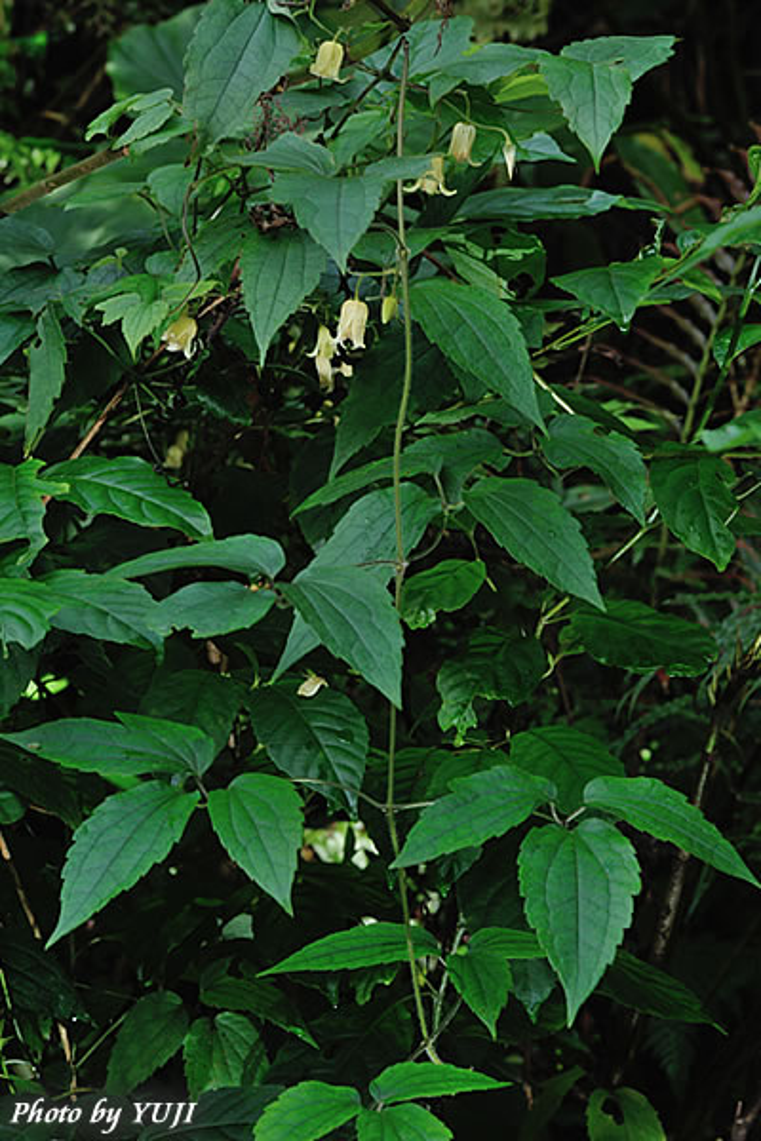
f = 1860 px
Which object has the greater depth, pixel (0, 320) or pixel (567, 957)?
pixel (0, 320)
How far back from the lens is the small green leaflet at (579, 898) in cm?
~65.4 cm
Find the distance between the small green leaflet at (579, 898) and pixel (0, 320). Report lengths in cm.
~38.8 cm
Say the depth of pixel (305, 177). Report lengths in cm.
~72.3 cm
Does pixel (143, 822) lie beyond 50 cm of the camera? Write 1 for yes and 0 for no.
1
